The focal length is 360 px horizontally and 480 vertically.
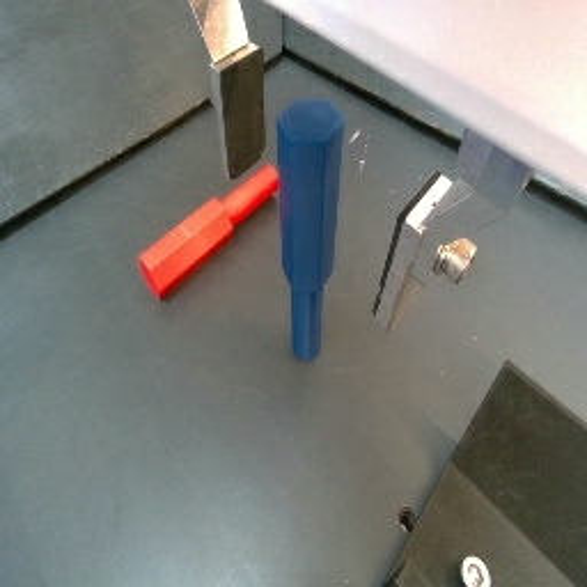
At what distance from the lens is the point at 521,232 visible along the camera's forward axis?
23.3 centimetres

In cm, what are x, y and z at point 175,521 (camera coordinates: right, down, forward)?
(-4.8, 7.2, 15.3)

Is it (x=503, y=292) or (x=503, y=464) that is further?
(x=503, y=292)

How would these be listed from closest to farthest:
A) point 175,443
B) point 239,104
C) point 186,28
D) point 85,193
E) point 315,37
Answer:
1. point 239,104
2. point 175,443
3. point 85,193
4. point 186,28
5. point 315,37

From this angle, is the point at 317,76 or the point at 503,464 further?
the point at 317,76

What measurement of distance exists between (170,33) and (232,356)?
22.7 centimetres

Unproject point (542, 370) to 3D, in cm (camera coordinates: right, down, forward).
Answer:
(13.2, 2.9, 18.3)

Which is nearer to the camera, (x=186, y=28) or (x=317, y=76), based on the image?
(x=186, y=28)

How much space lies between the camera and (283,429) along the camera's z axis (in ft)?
0.563

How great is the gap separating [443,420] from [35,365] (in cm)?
21.3

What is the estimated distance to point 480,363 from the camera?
18.6cm

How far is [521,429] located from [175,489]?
0.477ft

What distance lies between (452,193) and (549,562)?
0.118 m

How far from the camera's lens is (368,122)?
301 millimetres

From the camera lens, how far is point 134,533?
15.0 cm

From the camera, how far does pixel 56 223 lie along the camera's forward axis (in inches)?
9.76

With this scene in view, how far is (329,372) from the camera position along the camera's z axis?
0.611 feet

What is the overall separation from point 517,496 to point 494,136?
123 mm

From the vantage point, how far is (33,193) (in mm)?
247

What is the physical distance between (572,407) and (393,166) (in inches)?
6.36

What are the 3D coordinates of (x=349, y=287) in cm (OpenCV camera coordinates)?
(3.8, -0.4, 21.4)

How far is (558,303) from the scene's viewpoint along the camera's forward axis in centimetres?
20.4

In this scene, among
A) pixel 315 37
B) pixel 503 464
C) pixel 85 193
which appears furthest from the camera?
pixel 315 37
